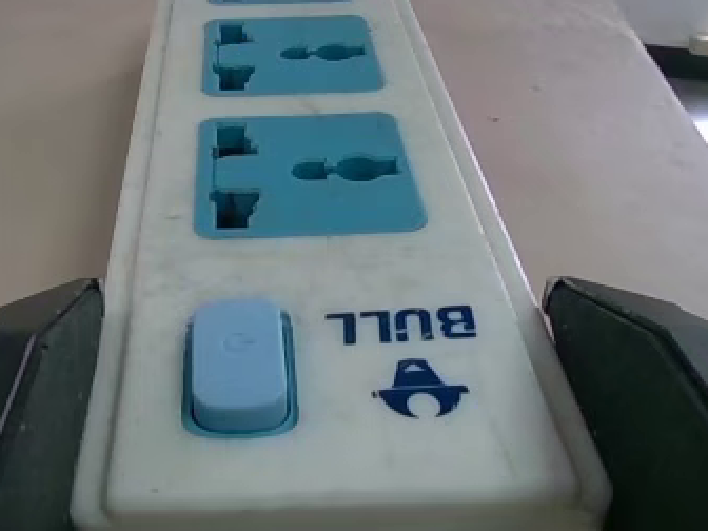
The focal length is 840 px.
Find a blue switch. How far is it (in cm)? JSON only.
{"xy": [239, 346], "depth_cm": 9.6}
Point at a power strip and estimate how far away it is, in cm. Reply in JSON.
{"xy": [338, 441], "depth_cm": 8.9}
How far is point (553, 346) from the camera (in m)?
0.099
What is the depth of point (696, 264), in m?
0.173
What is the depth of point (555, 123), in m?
0.213
